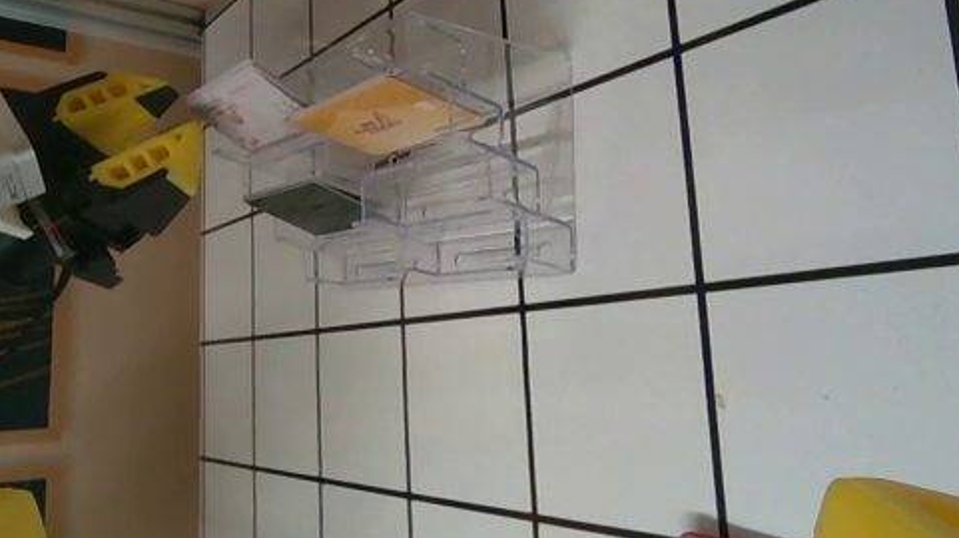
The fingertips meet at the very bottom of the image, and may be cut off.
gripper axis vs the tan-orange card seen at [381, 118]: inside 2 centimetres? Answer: No.
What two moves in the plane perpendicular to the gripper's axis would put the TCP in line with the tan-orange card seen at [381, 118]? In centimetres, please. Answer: 1.6 to the left; 4.1 down
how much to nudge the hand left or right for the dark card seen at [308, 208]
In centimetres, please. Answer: 6.0 to the left
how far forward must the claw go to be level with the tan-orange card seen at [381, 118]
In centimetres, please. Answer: 27.9
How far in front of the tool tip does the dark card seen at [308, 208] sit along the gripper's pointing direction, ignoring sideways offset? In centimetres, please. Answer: 32.9
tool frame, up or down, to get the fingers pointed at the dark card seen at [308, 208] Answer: down
